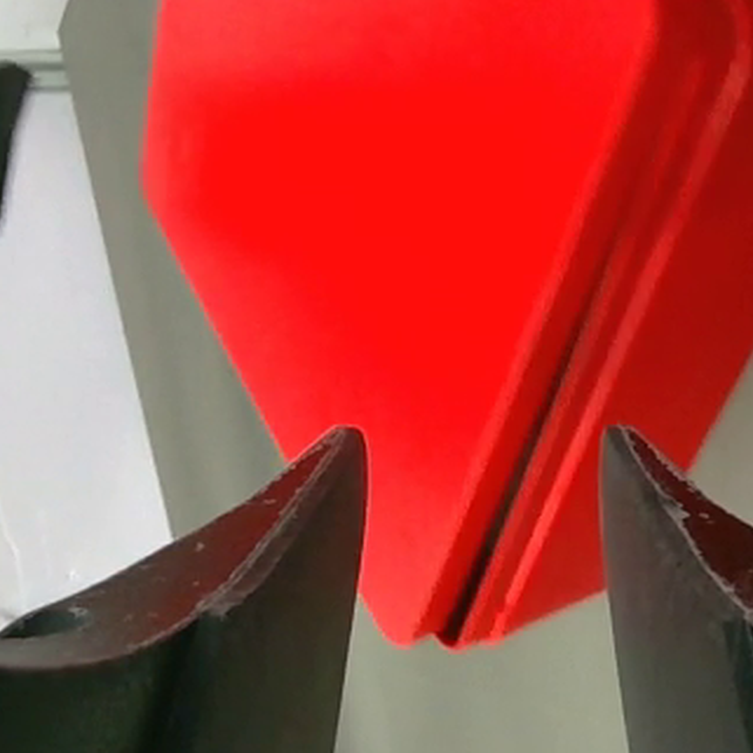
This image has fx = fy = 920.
Query: How far is the red box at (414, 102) in front of your fingers, counting only the direction they point? Use cm.
Result: Approximately 9.7cm
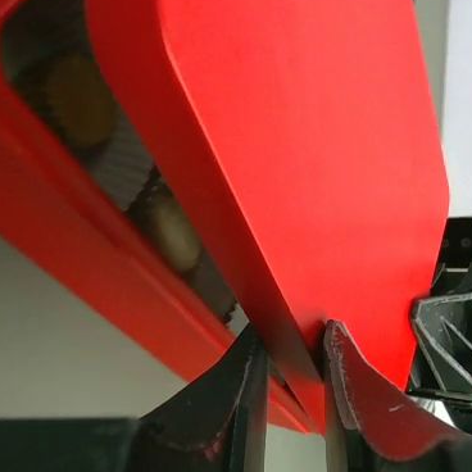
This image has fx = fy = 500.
Query: How far is the chocolate at (80, 95) in front of your fingers, counting only the direction they point? Use cm.
Result: Approximately 6.3cm
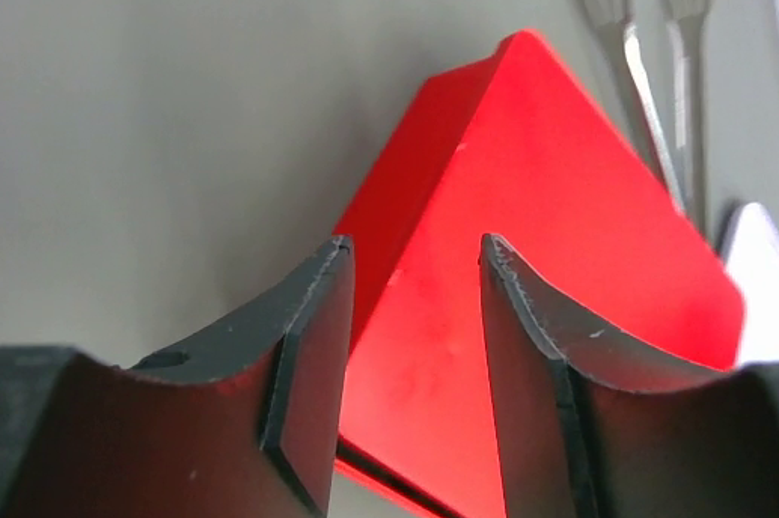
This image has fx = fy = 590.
Query: How far is the red box at (555, 204) in front of your fingers, counting only the direction they point? Use cm.
Result: Approximately 7.9cm
